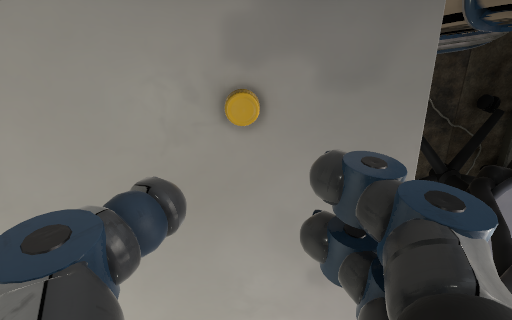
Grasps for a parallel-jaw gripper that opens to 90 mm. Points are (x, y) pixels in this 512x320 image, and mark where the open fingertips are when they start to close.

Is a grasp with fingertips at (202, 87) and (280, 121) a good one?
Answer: Yes

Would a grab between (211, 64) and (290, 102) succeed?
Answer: No

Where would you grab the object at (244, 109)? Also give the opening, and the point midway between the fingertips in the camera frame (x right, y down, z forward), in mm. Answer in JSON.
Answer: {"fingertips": [[213, 105], [271, 106]], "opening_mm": 52, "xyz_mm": [-12, -49, 239]}

